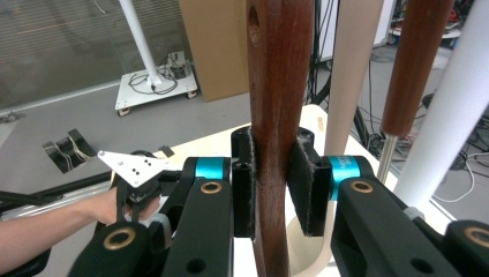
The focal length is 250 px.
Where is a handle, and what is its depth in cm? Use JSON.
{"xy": [427, 13], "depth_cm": 11.3}
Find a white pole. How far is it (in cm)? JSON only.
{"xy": [460, 99], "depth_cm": 10.7}
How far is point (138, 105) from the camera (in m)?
2.109
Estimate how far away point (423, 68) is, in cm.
12.8
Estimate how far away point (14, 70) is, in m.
2.201
